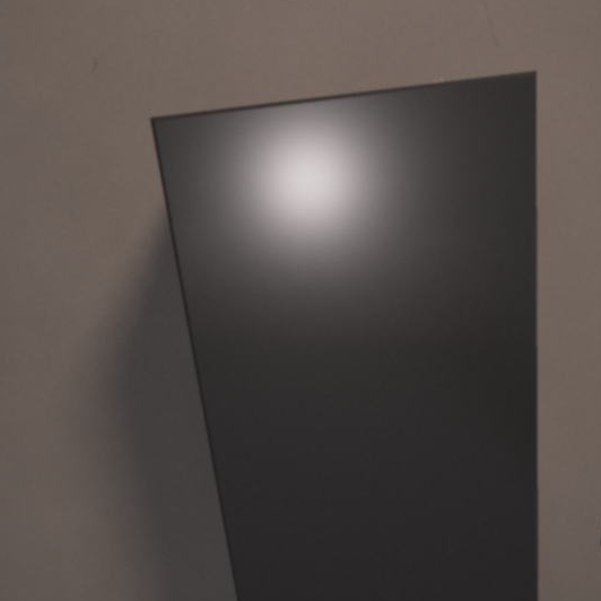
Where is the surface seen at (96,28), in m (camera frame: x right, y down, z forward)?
(-0.040, -0.053, 0.106)

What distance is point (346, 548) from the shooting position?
0.298 ft

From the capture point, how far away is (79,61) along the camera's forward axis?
10.8 centimetres

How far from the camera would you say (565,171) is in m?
0.113

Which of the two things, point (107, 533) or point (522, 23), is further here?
point (107, 533)

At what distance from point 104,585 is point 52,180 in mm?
102

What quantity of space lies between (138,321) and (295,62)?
64 millimetres

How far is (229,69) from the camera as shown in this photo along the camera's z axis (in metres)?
0.108

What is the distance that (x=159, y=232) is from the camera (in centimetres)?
11.7

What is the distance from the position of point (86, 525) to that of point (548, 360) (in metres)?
0.118

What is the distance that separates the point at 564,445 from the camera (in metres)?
0.130

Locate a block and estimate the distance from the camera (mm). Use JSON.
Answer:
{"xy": [367, 342], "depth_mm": 81}

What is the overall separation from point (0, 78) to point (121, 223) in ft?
0.117

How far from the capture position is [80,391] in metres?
0.126

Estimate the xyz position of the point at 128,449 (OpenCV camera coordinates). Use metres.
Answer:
(-0.041, 0.035, 0.130)

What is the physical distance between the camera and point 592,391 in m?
0.126
